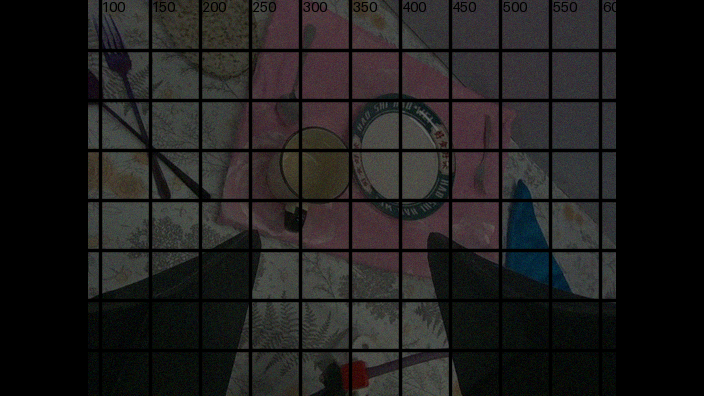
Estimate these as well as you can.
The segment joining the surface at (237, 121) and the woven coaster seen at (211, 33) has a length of 11.8 cm.
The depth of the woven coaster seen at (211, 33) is 41.4 cm.
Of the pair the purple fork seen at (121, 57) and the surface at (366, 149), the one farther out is the surface at (366, 149).
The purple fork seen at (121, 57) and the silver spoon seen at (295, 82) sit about 20.6 cm from each other.
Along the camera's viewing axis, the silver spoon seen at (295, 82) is 45.7 cm out.
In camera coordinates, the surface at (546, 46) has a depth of 49.3 cm.
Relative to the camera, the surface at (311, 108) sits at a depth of 46.2 cm.
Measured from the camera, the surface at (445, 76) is 57.4 cm away.
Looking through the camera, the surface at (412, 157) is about 52.4 cm away.
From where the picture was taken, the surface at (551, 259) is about 65.1 cm away.
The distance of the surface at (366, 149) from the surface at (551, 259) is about 46.3 cm.
